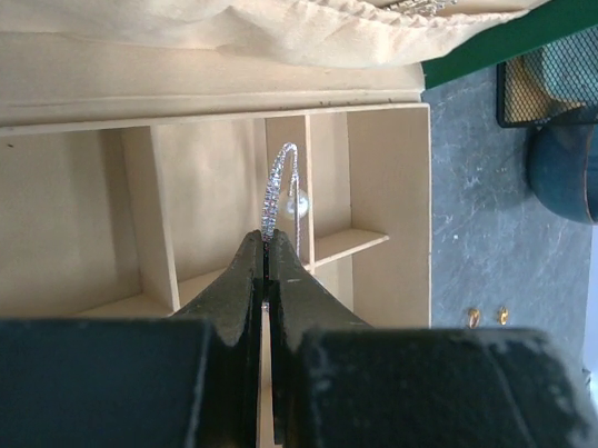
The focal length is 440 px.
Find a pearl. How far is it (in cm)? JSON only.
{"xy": [304, 203], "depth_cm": 22.6}
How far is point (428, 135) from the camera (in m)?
0.24
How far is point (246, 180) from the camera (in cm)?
23.5
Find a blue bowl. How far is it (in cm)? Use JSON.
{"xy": [570, 158], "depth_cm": 46.0}
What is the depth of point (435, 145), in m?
0.37
